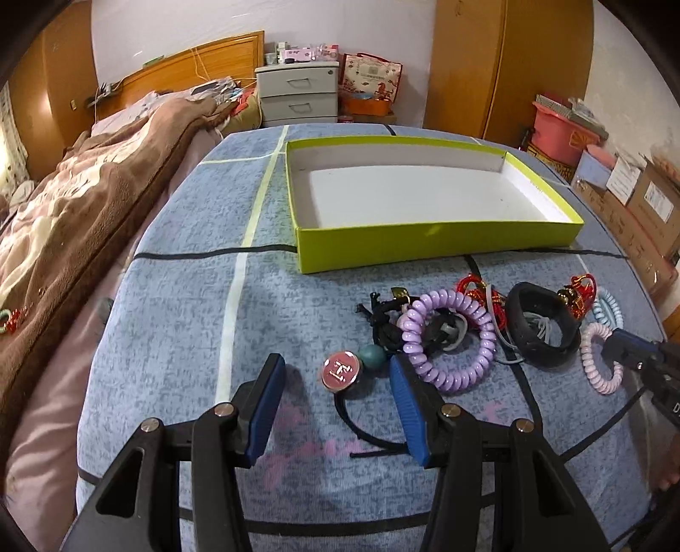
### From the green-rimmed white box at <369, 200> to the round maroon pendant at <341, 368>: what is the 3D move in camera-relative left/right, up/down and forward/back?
Left 25 mm, then down 112 mm, then back 88 mm

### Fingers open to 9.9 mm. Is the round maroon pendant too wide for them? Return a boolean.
True

